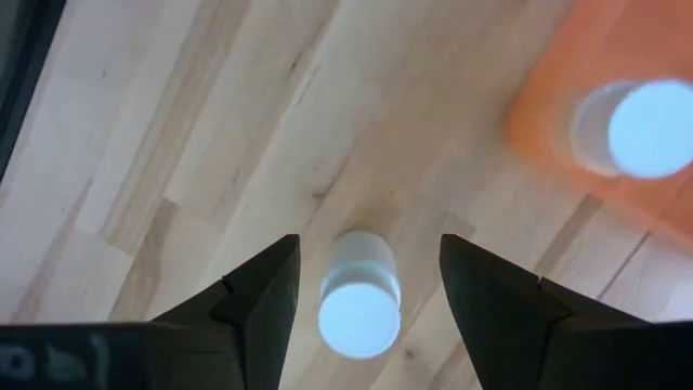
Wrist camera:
What's the camera depth reading for the loose upright bottle located at x=360, y=303?
(A) 14.8 centimeters
(B) 10.6 centimeters
(A) 14.8 centimeters
Need depth of the surface at x=119, y=232 from the camera.
(A) 22.5 centimeters
(B) 11.8 centimeters
(A) 22.5 centimeters
Measure the straight-line distance from the loose upright bottle located at x=360, y=303 to the surface at x=219, y=185.
(A) 11.9 centimeters
(B) 6.1 centimeters
(A) 11.9 centimeters
How far from the camera would you say the surface at x=461, y=304 is?
(A) 6.2 centimeters
(B) 4.2 centimeters
(C) 9.1 centimeters
(C) 9.1 centimeters
Could you estimate how far the surface at x=219, y=185 is from the camera?
(A) 39.7 centimeters
(B) 21.6 centimeters
(B) 21.6 centimeters
please estimate depth for the surface at x=251, y=309
(A) 13.3 centimeters
(B) 3.1 centimeters
(C) 27.8 centimeters
(D) 6.4 centimeters
(D) 6.4 centimeters
From the camera's point of view, which is nearer: the surface at x=434, y=329 or the surface at x=558, y=94?
(A) the surface at x=434, y=329
(B) the surface at x=558, y=94
(B) the surface at x=558, y=94
Tell me the distance between the camera and the surface at x=345, y=61.
(A) 90.5 centimeters
(B) 20.0 centimeters
(C) 9.4 centimeters
(D) 42.5 centimeters
(B) 20.0 centimeters
